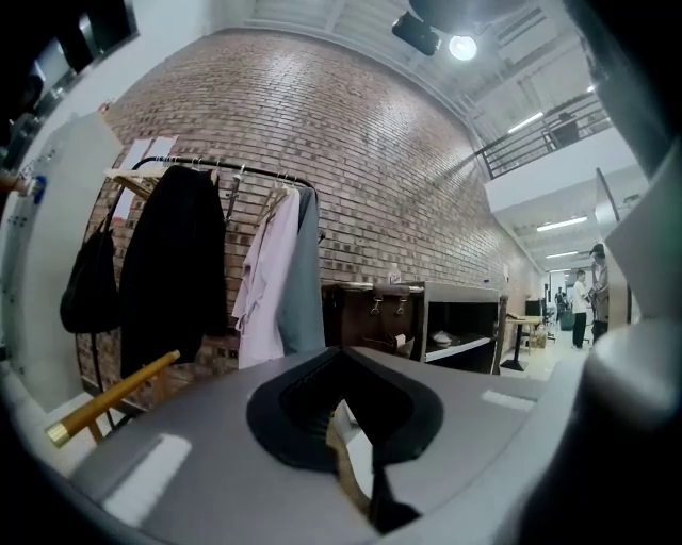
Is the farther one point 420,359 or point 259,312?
point 420,359

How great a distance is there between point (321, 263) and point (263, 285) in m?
0.52

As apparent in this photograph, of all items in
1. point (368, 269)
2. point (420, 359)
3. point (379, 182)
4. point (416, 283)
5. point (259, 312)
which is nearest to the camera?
point (259, 312)

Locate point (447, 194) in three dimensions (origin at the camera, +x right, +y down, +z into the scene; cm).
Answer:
(120.4, -86.2, 154.2)

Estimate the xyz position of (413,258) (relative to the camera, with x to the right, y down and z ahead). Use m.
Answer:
(0.568, -0.091, 1.191)

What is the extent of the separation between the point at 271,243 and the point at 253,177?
27.04 inches

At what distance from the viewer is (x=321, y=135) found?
100.6cm

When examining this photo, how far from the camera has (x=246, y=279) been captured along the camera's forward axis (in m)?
0.68

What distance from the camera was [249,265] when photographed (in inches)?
26.24

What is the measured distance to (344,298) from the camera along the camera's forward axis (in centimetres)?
54.1

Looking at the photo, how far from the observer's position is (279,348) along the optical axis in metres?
0.37

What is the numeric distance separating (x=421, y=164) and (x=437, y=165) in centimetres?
36.2

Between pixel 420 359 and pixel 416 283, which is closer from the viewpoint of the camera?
pixel 420 359

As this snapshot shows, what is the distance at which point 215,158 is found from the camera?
0.72 meters

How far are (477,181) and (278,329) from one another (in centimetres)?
350.6

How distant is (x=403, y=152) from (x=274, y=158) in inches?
48.58

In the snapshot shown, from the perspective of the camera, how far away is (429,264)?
1.26 meters

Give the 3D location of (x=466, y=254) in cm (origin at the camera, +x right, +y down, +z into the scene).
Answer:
(141.0, -16.7, 154.7)

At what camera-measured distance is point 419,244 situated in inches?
48.53

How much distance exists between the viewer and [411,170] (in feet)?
4.39

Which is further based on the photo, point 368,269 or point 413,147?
point 413,147

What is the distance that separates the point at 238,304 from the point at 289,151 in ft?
3.24

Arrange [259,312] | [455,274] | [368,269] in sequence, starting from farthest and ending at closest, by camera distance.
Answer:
1. [455,274]
2. [368,269]
3. [259,312]
